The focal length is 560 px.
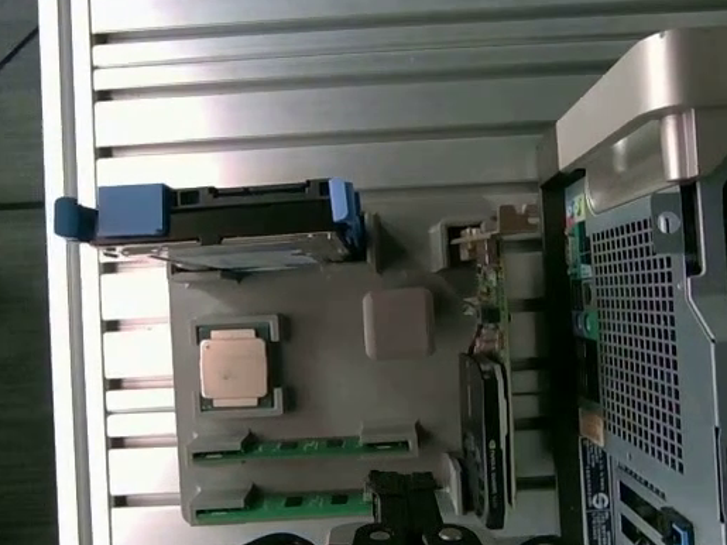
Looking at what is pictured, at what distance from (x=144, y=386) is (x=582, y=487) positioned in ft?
0.981

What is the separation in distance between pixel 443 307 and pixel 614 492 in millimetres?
159

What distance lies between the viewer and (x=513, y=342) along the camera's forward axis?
0.371 m

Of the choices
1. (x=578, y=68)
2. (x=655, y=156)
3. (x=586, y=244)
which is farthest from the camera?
(x=578, y=68)

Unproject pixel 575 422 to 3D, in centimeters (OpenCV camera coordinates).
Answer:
(13.6, 9.7, 35.1)

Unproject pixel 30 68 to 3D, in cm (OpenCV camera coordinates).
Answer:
(-77.0, -47.1, 130.0)

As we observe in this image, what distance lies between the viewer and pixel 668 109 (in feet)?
0.693

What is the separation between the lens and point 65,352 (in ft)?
1.258

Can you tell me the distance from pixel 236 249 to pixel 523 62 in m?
0.251

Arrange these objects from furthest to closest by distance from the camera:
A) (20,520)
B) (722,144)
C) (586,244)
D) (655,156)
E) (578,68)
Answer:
(20,520)
(578,68)
(586,244)
(655,156)
(722,144)

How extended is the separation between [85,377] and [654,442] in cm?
35.2

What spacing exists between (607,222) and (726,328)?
99mm

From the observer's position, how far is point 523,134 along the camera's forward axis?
378 millimetres

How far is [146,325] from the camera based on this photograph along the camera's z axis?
384 millimetres

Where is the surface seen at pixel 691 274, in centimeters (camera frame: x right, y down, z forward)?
(13.1, 0.1, 21.8)

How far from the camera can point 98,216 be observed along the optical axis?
0.223 metres

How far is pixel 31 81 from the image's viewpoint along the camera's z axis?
4.255 feet

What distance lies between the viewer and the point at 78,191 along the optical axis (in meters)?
0.395

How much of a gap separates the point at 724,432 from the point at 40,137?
1441 millimetres

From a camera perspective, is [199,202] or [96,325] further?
[96,325]

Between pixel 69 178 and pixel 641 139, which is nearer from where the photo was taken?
pixel 641 139

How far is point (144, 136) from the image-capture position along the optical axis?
38.8cm

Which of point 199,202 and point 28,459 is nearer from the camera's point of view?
point 199,202
